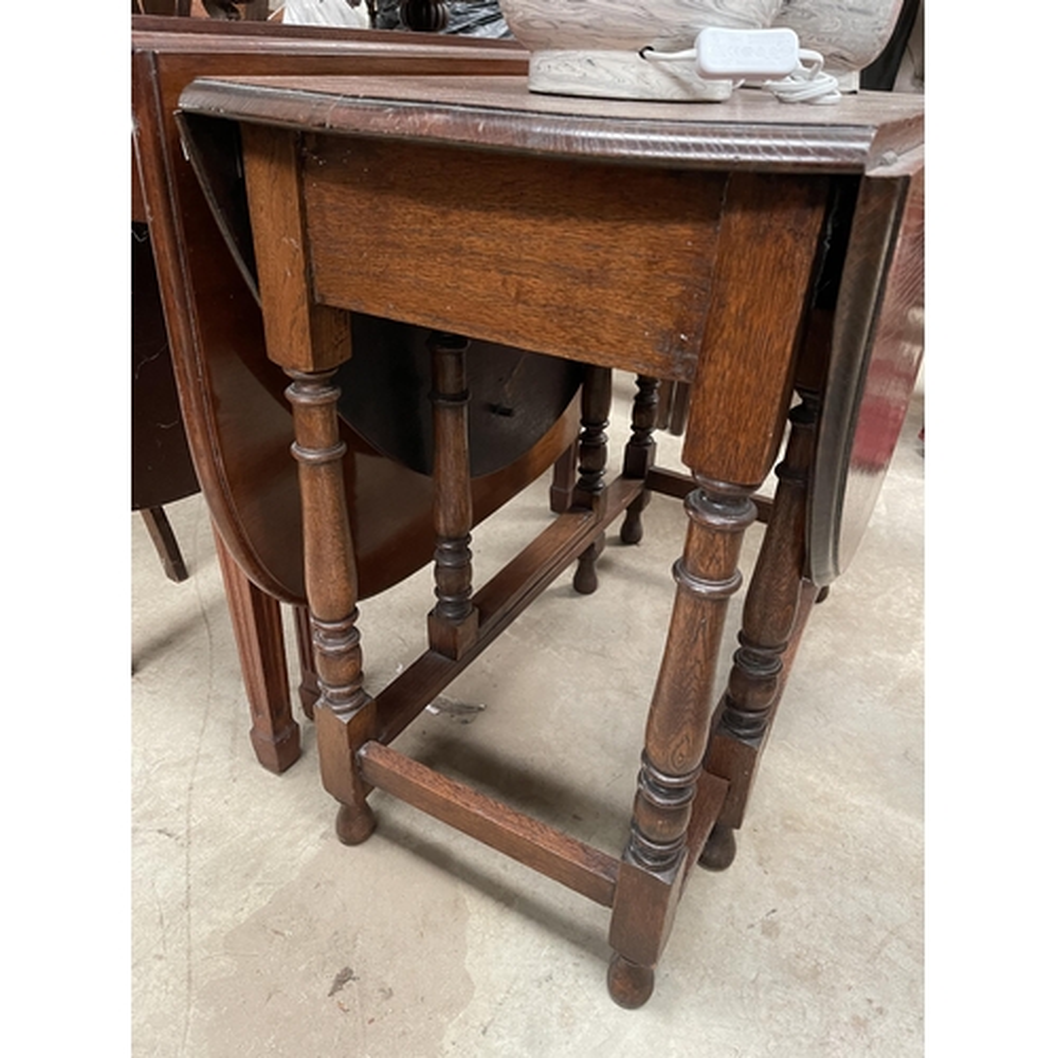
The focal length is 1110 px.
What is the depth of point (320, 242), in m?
0.97
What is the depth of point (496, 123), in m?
0.80
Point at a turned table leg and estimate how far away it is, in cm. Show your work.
Pixel: (716, 542)
Edge pixels: (627, 1006), (779, 180)
Size in pixels = √((779 − 627)² + (1006 − 180)²) = 840 px
Real size ≈ 66.0 cm
Distance from the camera = focal length × real size ÷ size in pixels = 1110 × 66.0 ÷ 840 = 87.2 cm
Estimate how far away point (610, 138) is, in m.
0.76
